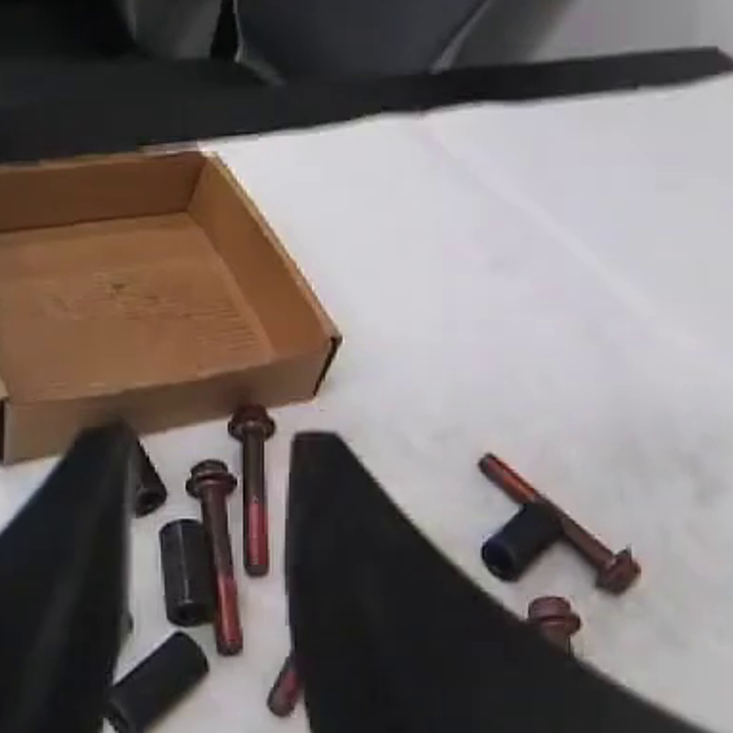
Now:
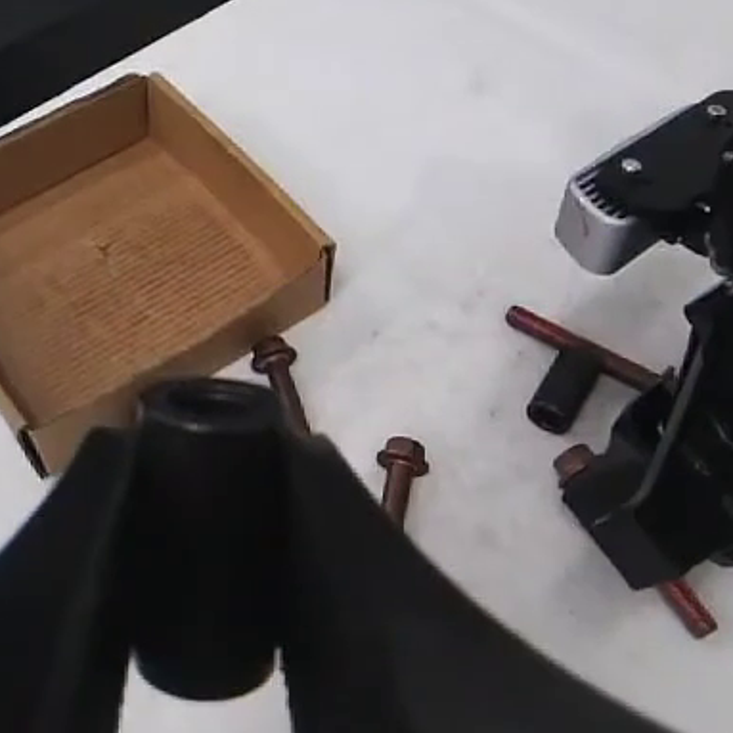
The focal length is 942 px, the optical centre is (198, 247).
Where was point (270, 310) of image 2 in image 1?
[262, 382]
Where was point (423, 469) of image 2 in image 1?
hidden
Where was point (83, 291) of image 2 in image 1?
[87, 316]
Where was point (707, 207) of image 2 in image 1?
moved
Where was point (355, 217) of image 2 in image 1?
[358, 335]
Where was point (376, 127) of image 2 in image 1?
[396, 269]
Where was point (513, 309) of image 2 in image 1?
[488, 456]
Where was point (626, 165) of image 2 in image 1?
moved
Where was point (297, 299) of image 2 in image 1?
[288, 382]
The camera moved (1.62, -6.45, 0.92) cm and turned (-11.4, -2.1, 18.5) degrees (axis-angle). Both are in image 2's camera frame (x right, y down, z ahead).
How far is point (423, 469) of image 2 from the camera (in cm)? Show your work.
In image 1: hidden, so can't triangulate
Depth by eye ≈ 36.6 cm
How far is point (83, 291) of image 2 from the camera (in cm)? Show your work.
In image 1: (87, 316)
Lens distortion: small
Corrected for the turn = (87, 316) rotated by (11.4, 2.1, -18.5) degrees = (119, 157)
Shift in y = 157 − 291 = -134 px
Pixels from centre = 157 − 247 = -90 px
Depth = (focal length × move down − pixels from centre × move ahead) ÷ shift = (942 × (-6.45) − (-90) × 0.92) ÷ (-134) = (-6075.9 − (-82.8)) ÷ (-134) = -5993.1 ÷ (-134) = 44.7 cm
